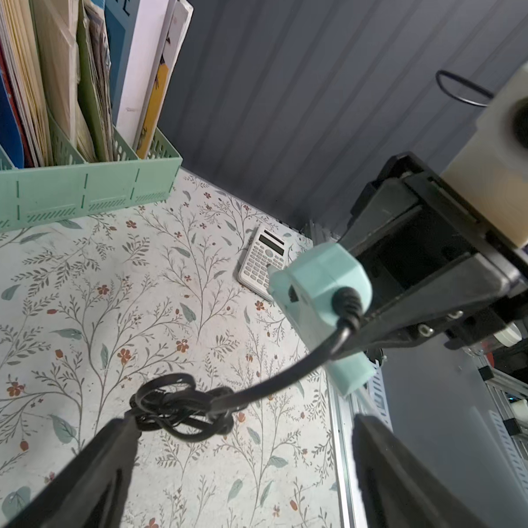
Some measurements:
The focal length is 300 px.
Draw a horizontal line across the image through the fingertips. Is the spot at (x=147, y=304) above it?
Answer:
yes
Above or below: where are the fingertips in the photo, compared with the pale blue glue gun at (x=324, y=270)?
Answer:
below
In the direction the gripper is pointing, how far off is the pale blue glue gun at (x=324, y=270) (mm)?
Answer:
41 millimetres
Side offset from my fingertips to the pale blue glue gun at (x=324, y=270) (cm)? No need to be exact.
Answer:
right: 3 centimetres
